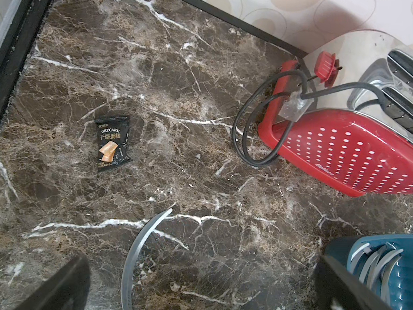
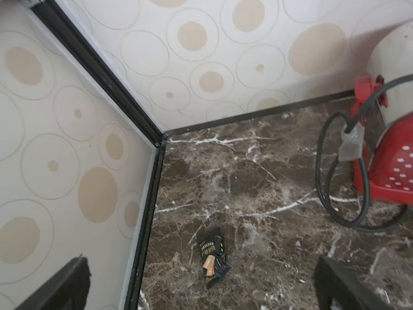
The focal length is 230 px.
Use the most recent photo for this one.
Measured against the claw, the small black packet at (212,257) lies right.
